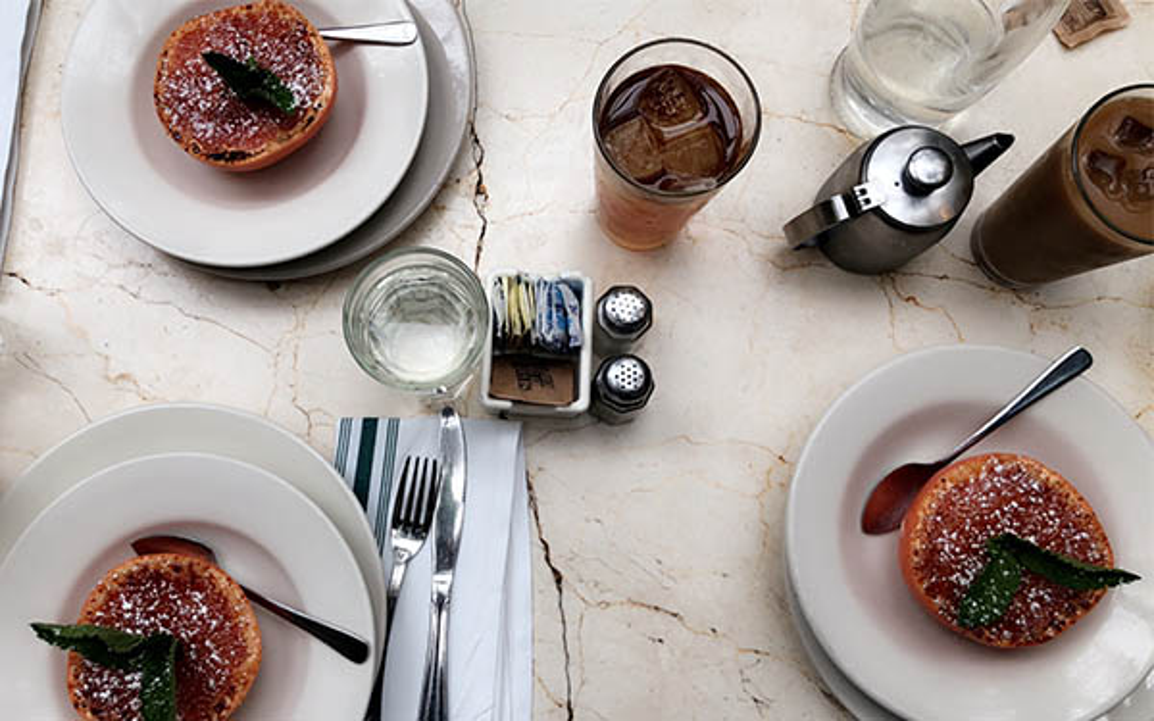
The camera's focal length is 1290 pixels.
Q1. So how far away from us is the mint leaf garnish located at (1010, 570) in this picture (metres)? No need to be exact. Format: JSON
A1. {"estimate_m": 0.72}

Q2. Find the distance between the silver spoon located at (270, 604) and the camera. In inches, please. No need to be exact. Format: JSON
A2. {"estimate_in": 28}

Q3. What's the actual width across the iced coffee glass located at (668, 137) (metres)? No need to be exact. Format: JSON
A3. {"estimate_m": 0.10}

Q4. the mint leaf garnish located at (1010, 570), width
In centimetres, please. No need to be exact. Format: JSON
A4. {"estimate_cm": 5}

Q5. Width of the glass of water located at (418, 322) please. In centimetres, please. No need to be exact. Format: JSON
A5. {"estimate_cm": 9}

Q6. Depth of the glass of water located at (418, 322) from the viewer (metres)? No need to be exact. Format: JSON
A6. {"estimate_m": 0.81}

